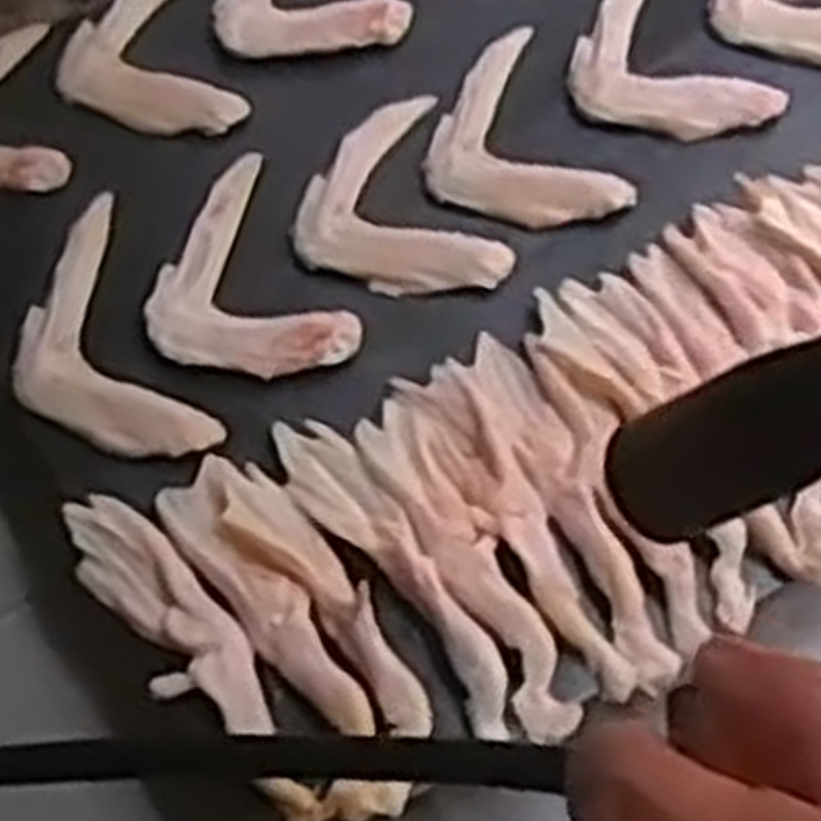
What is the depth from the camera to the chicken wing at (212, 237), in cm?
80.2
